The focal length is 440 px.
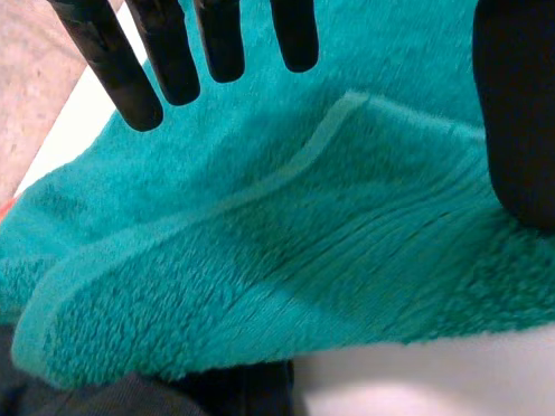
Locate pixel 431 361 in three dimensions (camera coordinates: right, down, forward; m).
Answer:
(0.049, 0.049, 0.139)

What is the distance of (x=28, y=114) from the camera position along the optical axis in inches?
19.08

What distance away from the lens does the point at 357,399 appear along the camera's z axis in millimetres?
143

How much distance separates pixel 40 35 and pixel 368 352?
0.51 metres

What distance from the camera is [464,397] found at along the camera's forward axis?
130mm

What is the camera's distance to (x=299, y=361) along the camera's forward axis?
159mm

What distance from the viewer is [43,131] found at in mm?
497

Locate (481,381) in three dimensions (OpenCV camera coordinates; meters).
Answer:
(0.061, 0.052, 0.129)

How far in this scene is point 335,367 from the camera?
151mm

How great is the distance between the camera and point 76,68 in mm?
513

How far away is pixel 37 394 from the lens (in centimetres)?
18.9

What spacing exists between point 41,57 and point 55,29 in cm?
3.6

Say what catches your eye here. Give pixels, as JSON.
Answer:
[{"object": "towel", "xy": [328, 257]}]
